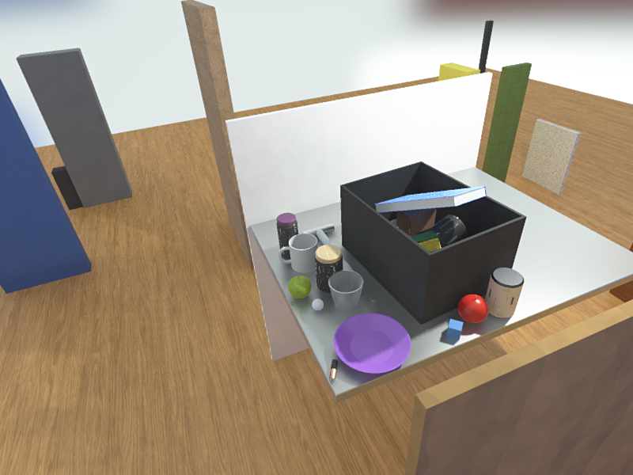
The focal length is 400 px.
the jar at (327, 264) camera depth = 1.1 m.
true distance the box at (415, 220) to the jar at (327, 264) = 0.3 m.
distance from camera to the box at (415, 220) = 1.1 m.
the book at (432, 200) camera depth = 1.0 m.
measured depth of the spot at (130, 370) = 1.9 m.
